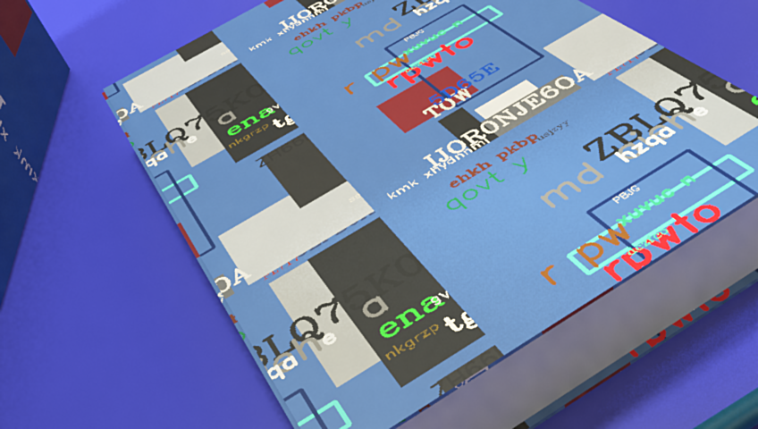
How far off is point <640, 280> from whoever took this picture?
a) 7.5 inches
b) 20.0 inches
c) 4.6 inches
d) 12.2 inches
a
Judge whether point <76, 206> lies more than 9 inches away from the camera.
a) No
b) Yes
b
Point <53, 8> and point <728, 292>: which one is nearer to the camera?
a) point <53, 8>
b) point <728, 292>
b
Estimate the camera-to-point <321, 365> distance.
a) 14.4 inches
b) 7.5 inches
b
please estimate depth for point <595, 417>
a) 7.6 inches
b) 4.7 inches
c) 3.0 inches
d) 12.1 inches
a
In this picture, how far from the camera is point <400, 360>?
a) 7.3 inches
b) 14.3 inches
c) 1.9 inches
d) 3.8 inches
a
